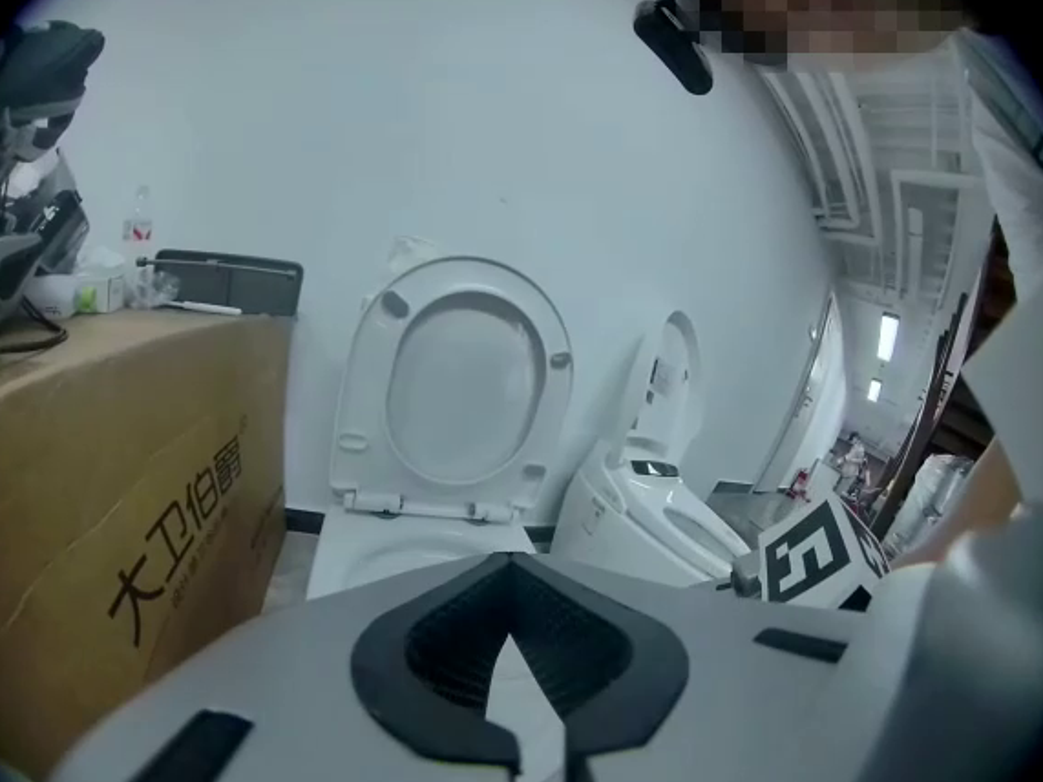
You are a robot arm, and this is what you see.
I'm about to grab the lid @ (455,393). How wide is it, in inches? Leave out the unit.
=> 13.5
